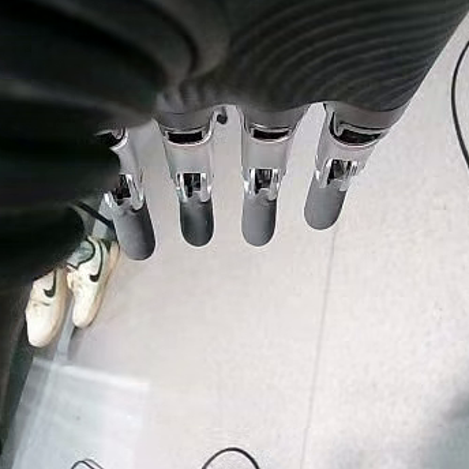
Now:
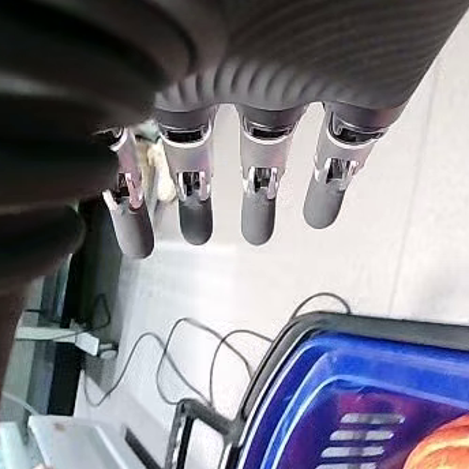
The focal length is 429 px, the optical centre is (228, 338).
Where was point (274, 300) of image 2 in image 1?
[182, 450]
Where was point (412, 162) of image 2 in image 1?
[314, 327]
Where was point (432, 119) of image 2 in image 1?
[331, 290]
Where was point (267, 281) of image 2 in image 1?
[176, 428]
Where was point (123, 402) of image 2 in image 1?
out of view
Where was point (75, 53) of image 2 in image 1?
on the gripper
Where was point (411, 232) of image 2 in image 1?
[316, 394]
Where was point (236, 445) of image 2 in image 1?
out of view
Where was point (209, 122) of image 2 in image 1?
on the gripper
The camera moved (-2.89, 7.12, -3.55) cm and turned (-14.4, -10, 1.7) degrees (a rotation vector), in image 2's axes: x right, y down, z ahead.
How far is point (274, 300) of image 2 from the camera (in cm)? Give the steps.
Match in image 1: (182, 450)
Lens distortion: small
Corrected for the turn = (182, 450) rotated by (14.4, 10, -1.7) degrees = (259, 339)
Disparity in y = 339 − 300 = 39 px
Pixels from centre = 339 − 338 = 1 px
Depth = (focal length × move down − pixels from centre × move ahead) / disparity = (429 × 7.12 − 1 × (-3.55)) / 39 = (3054.48 − (-3.55)) / 39 = 3058.03 / 39 = 78.4 cm
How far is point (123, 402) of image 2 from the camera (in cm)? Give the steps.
Match in image 1: out of view, so can't triangulate
Depth ≈ 120.5 cm
